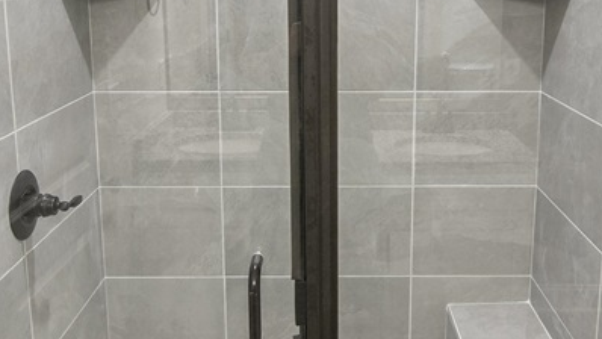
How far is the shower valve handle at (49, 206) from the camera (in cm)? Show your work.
Opposite edges: (8, 201), (83, 201)
Actual size ~ 17.7 cm
Apparent size = 83 - 8 = 75 px
Focal length ~ 650 px
Distance = focal length * actual size / apparent size = 650 * 17.7 / 75 = 153.4 cm
